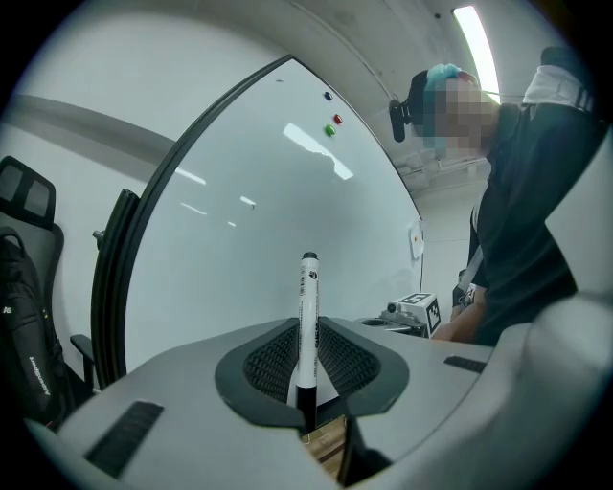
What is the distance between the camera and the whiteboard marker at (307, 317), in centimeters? ~10.8 cm
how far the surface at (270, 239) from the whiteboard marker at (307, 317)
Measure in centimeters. ~11.9 cm
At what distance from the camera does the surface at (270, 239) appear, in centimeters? ~19.3 cm
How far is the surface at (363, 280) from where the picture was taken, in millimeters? ~335 mm
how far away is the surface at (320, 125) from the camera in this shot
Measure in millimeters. ~271 mm
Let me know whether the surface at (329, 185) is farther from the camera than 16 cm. yes
